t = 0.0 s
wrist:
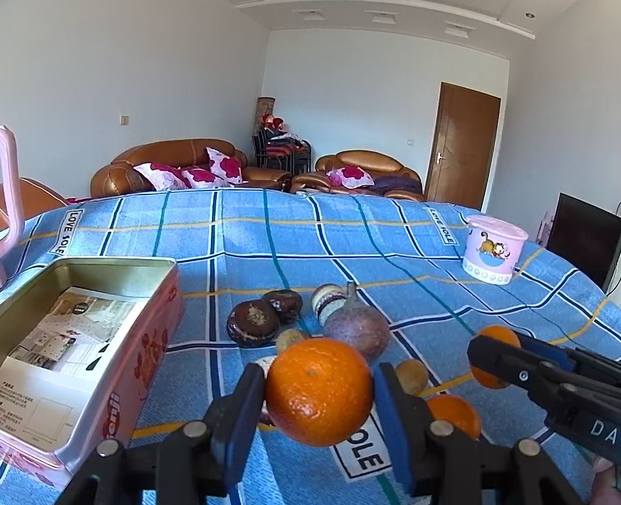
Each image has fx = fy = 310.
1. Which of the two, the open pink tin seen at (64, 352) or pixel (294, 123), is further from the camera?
Pixel (294, 123)
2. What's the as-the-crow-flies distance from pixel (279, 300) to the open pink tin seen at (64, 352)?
7.6 inches
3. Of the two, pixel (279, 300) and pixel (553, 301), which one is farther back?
Pixel (553, 301)
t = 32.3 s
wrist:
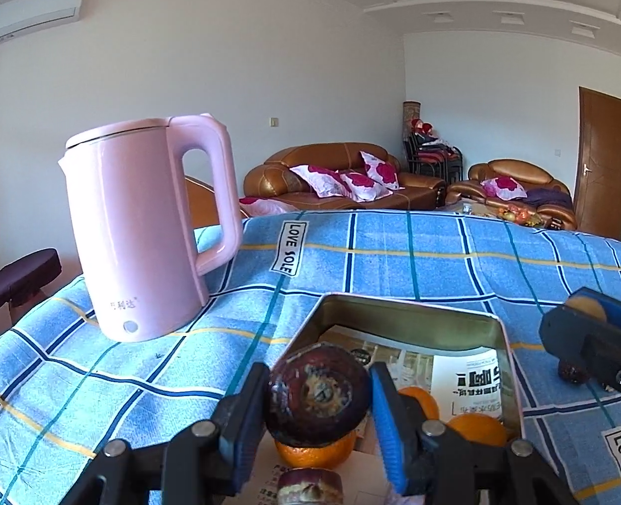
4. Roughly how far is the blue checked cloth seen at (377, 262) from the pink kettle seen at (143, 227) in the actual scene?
10.4 inches
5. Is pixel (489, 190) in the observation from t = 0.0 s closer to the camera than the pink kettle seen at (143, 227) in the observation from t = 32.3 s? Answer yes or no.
No
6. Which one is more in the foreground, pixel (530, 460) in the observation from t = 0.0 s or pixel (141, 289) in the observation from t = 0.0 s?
Pixel (530, 460) in the observation from t = 0.0 s
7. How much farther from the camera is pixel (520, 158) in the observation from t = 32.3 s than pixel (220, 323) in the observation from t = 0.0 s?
115.6 inches
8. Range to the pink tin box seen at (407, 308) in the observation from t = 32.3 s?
9.1 inches
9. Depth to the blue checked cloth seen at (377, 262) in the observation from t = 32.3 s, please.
14.3 inches
